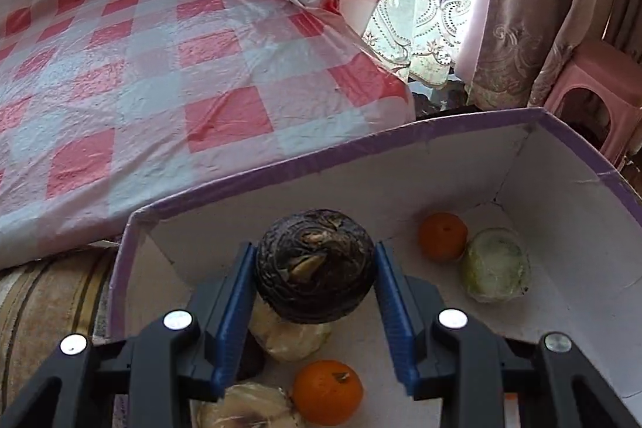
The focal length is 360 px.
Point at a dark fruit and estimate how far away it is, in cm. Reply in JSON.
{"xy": [317, 268], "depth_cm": 10.5}
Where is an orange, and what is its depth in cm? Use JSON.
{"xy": [326, 387], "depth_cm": 18.5}
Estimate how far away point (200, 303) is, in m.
0.09
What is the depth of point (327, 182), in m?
0.23
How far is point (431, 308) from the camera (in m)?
0.08
